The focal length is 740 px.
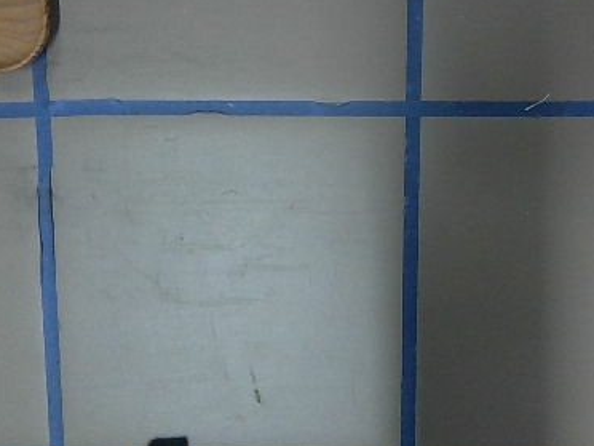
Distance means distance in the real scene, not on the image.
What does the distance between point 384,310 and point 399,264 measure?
0.033 meters

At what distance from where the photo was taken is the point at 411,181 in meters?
0.479

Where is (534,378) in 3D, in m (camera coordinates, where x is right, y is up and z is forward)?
(0.160, -0.105, 0.495)

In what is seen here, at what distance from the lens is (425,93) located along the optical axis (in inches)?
18.43

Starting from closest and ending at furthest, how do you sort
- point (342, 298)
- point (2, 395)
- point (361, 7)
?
point (361, 7) < point (342, 298) < point (2, 395)

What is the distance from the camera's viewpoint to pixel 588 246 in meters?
0.476

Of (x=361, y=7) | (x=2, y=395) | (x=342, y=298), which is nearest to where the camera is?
(x=361, y=7)

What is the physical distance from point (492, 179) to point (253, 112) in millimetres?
162

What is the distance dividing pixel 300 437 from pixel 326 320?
8.4 cm

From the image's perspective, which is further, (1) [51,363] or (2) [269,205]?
(1) [51,363]

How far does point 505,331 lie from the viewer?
491 mm

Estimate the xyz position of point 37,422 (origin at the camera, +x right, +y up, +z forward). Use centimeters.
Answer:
(-17.7, -13.7, 53.1)

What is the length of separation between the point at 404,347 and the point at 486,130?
0.155 m

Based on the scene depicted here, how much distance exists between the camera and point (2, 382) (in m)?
0.528

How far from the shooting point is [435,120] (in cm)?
47.1

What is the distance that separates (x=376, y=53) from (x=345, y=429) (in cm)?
25.4

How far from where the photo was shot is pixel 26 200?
0.504 metres

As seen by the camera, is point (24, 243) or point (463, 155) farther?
point (24, 243)

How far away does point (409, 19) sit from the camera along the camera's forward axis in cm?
46.1

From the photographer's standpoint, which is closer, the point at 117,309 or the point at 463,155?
the point at 463,155

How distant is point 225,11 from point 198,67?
0.040m

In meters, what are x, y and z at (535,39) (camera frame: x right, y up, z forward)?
(0.152, 0.117, 0.456)

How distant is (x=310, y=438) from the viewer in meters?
0.516
